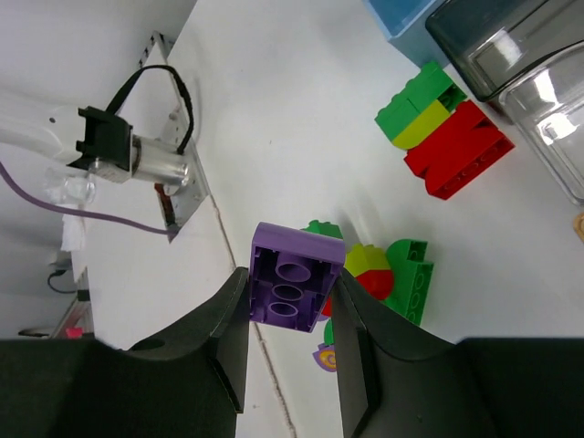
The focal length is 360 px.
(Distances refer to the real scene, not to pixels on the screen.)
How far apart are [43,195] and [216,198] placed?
2.503 feet

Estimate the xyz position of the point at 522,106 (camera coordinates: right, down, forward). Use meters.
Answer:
(0.129, -0.067, 0.205)

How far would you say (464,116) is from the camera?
0.832 feet

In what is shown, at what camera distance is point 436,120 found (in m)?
0.27

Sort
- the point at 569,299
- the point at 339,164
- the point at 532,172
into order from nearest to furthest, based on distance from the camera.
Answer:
the point at 569,299
the point at 532,172
the point at 339,164

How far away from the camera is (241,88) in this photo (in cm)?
50.2

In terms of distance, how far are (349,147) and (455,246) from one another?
5.69 inches

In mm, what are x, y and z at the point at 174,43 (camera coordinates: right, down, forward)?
(-257, -373, 738)

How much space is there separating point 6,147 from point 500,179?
1024 mm

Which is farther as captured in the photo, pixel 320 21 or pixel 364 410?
pixel 320 21

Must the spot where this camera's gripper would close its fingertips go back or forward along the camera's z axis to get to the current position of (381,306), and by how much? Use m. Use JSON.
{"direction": "back", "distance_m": 0.049}

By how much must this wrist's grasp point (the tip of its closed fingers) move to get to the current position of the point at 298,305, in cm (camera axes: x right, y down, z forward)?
(0.3, 1.3, 0.5)

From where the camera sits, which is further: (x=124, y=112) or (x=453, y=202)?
(x=124, y=112)

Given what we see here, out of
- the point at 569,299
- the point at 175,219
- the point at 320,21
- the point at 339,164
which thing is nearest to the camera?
the point at 569,299

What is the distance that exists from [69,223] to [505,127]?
103.0 centimetres

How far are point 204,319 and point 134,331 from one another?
2.141ft

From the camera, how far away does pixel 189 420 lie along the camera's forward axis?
6.1 centimetres

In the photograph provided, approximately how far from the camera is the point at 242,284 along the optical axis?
12.0 centimetres

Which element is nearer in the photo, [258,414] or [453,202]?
[453,202]

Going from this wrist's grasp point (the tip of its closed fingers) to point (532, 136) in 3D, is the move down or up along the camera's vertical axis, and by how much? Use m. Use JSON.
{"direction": "up", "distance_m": 0.071}

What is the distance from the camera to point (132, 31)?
0.72 metres

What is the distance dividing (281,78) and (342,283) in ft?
1.25

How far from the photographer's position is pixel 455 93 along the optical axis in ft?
0.89

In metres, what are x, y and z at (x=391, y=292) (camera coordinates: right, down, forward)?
(0.072, 0.054, 0.281)

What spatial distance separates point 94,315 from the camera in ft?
2.64

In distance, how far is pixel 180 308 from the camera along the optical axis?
0.55 metres

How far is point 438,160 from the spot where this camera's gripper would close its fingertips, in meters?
0.17
